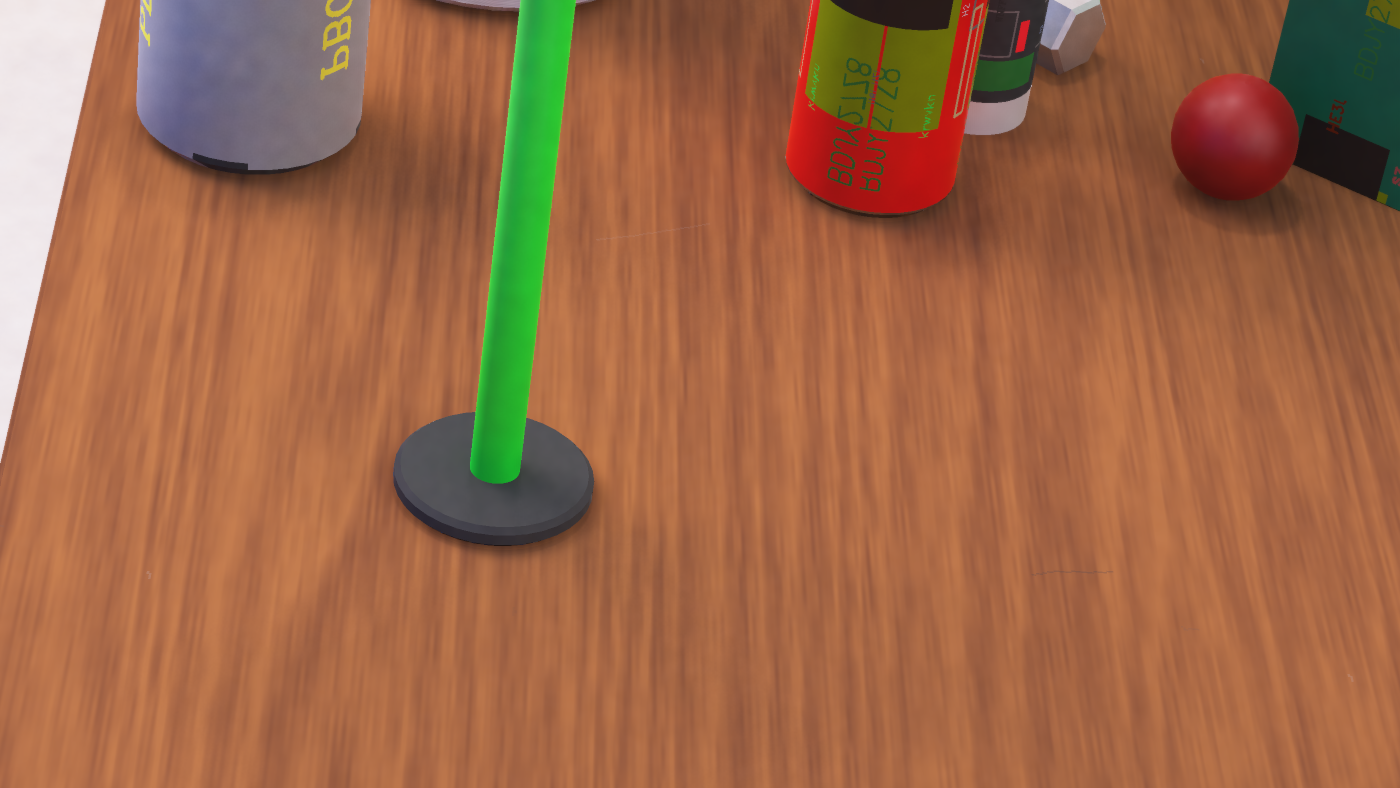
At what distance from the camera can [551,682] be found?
1.174 meters

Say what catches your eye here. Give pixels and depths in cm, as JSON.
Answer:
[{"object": "ball", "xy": [1234, 137], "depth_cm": 142.4}]

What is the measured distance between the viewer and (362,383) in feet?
4.231

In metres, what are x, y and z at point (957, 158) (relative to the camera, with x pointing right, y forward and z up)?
(0.099, 1.421, 0.090)

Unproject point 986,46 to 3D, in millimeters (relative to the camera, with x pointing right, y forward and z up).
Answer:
(112, 1450, 136)

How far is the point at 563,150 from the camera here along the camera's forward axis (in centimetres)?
142.7

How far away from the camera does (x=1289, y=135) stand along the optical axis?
143.3cm

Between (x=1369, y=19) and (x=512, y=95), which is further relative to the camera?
(x=1369, y=19)

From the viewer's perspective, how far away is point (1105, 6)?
157.1cm

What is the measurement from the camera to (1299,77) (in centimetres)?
146.5

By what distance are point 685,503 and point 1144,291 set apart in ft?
0.770

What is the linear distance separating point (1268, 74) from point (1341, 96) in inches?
3.42

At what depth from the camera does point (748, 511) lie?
4.126ft

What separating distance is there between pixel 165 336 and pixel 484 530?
0.504ft

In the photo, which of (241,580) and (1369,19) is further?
(1369,19)

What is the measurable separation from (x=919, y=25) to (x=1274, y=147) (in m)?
0.160

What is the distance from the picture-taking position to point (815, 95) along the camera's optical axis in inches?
54.98

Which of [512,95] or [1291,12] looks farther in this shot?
[1291,12]
